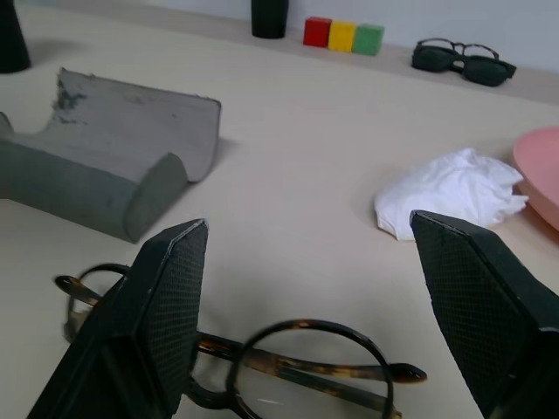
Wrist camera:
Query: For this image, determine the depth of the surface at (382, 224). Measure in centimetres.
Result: approximately 19.9 centimetres
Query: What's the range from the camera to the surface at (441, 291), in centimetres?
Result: approximately 8.4 centimetres
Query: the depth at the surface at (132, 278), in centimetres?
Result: approximately 6.6 centimetres
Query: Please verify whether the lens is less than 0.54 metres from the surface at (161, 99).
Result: yes
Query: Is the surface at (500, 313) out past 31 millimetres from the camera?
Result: yes
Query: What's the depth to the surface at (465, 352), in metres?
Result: approximately 0.073 metres
